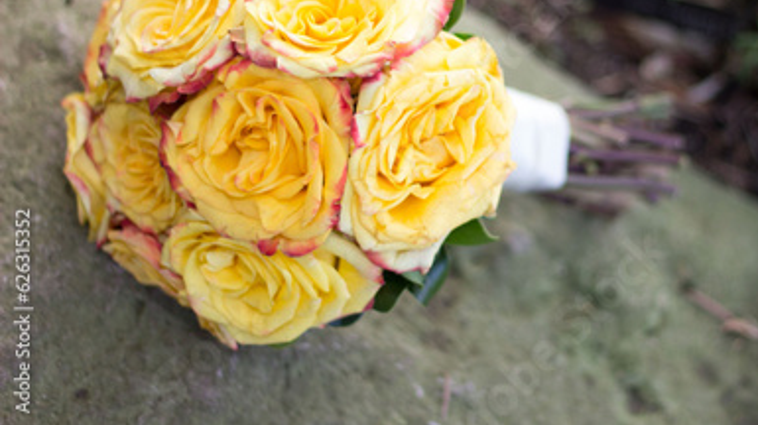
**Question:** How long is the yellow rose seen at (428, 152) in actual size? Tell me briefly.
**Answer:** It's 97 mm long.

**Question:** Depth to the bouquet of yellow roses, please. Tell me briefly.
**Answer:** Looks like 384 mm.

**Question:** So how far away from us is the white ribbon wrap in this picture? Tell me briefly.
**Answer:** Close to 546 mm.

